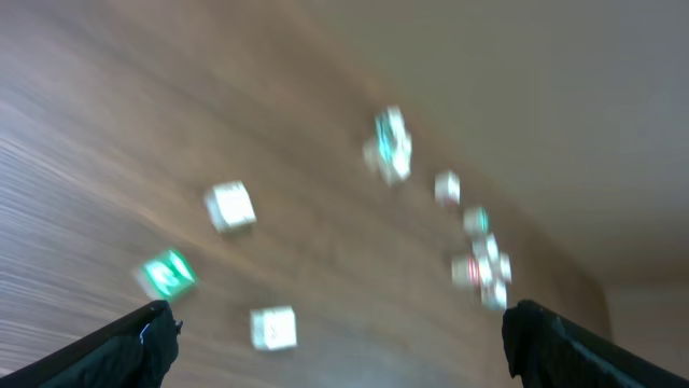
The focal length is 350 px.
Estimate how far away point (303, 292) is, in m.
0.369
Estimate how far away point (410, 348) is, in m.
0.442
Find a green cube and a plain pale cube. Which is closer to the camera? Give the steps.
Green cube: at (166, 275), depth ≈ 26.6 cm
Plain pale cube: at (273, 321), depth ≈ 31.0 cm
Comparison: 26.6 < 31.0
Closer: green cube
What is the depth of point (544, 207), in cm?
75.4
